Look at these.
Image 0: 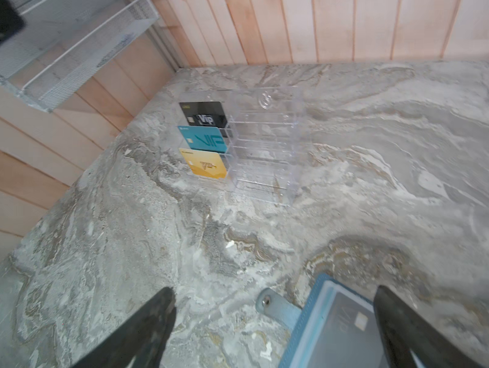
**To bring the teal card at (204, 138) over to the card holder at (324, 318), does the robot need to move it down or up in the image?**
down

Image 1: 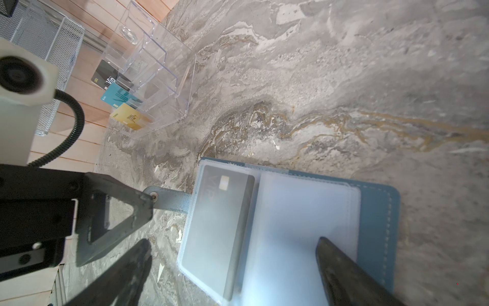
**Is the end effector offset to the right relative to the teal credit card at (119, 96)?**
yes

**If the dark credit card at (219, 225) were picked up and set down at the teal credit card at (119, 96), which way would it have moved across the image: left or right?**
left

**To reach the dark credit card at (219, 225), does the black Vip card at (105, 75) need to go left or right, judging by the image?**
right

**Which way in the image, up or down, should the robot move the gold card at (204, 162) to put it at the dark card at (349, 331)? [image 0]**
down

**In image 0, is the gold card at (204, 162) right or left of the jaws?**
left

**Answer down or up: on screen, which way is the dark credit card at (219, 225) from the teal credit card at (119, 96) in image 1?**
down

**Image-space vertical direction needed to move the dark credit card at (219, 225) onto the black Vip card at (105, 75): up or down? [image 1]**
up

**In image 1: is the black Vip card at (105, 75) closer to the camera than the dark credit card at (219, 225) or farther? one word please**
farther

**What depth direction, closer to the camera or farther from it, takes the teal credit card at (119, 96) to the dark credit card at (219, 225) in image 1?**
closer

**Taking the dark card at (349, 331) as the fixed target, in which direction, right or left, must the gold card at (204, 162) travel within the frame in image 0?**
right

